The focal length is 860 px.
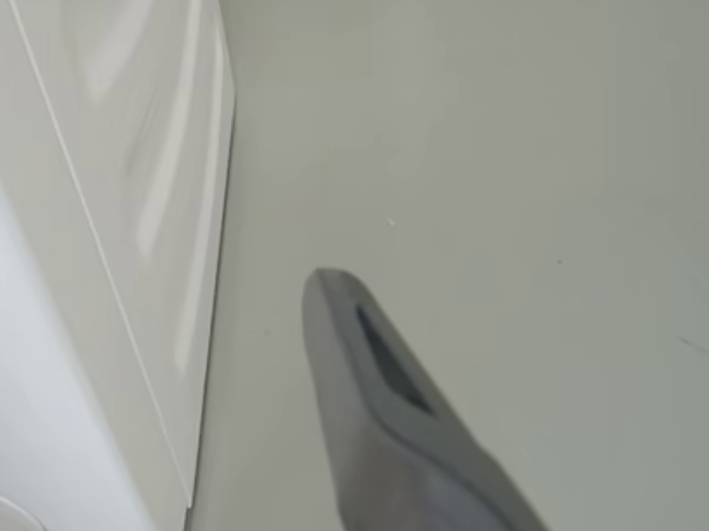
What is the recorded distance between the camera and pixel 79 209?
0.298 metres

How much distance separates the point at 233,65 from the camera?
2.550 feet

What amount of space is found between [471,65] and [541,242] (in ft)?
0.696

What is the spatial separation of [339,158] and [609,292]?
211mm

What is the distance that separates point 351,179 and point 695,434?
0.276 metres

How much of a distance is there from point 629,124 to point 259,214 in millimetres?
268

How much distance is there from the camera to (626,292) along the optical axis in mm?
569

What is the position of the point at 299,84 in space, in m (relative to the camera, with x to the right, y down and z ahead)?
(-0.047, -0.156, 0.748)

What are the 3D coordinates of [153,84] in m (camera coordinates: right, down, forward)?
(-0.101, -0.093, 0.428)

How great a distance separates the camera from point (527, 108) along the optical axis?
704mm

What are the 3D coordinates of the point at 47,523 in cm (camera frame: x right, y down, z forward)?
(-13.9, 12.1, 37.8)

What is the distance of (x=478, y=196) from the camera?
0.637m

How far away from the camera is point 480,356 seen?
1.772 ft

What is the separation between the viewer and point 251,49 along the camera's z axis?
80.0 centimetres

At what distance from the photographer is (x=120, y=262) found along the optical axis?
0.351 m

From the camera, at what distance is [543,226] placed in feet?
2.011

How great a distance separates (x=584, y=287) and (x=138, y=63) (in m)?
0.313

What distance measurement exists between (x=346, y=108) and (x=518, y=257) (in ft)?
0.667
